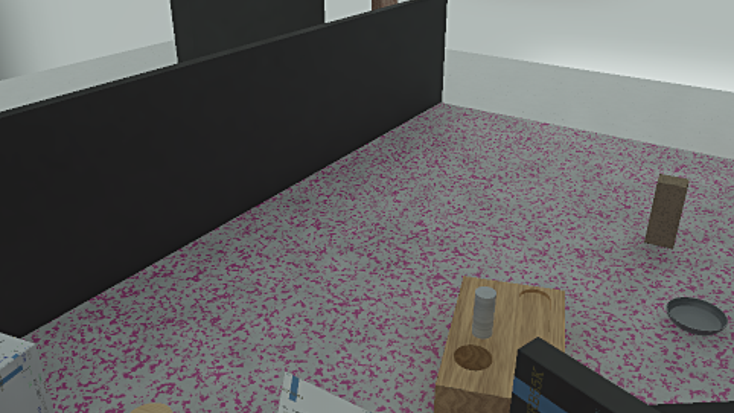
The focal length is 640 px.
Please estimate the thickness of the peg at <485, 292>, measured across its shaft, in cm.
2.3 cm
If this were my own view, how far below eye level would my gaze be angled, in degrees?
27°
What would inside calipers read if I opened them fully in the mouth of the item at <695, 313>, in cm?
7.0 cm
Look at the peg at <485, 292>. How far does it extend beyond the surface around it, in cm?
5.5 cm
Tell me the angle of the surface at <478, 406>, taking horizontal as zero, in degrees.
90°
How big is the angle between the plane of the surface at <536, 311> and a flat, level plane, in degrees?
0°
